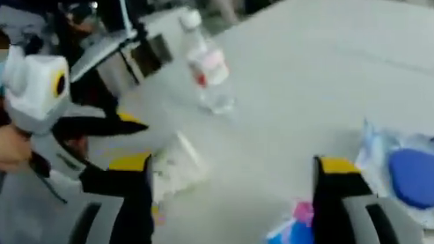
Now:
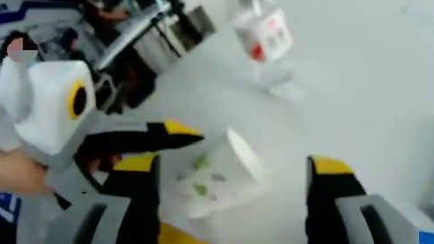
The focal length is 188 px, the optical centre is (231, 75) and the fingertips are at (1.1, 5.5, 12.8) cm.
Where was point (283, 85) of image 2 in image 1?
[222, 104]
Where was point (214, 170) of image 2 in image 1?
[169, 163]
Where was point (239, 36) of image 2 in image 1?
[189, 66]
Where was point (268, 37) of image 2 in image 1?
[210, 69]
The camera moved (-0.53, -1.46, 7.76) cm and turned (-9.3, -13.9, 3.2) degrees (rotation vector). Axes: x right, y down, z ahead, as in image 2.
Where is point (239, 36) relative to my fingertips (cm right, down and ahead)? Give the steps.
Match in image 1: (189, 66)
Lens distortion: small
Without the rotation = (189, 66) rotated by (9.3, 13.9, -3.2) degrees = (234, 36)
Disparity in x = 234 - 239 = -5 px, too small to triangulate
Estimated depth: about 20.9 cm
Right of the camera = (x - centre x) * depth / focal length = (239 - 231) * 20.9 / 188 = 0.9 cm
Down from the camera = (y - centre y) * depth / focal length = (36 - 75) * 20.9 / 188 = -4.3 cm
Offset = (right, down, depth) - fingertips = (0.9, -4.3, 20.9) - (1.1, 5.5, 12.8) = (-0.2, -9.8, 8.1) cm
If I closed now, would that point be between the fingertips? no
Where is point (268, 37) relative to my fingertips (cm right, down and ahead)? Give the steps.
Match in image 1: (210, 69)
Lens distortion: too large to triangulate
Estimated depth: about 19.0 cm
Right of the camera: about 4.0 cm
Down from the camera: about -3.9 cm
Offset = (right, down, depth) - fingertips = (4.0, -3.9, 19.0) - (1.1, 5.5, 12.8) = (2.9, -9.4, 6.2) cm
If I closed now, would that point be between the fingertips? no
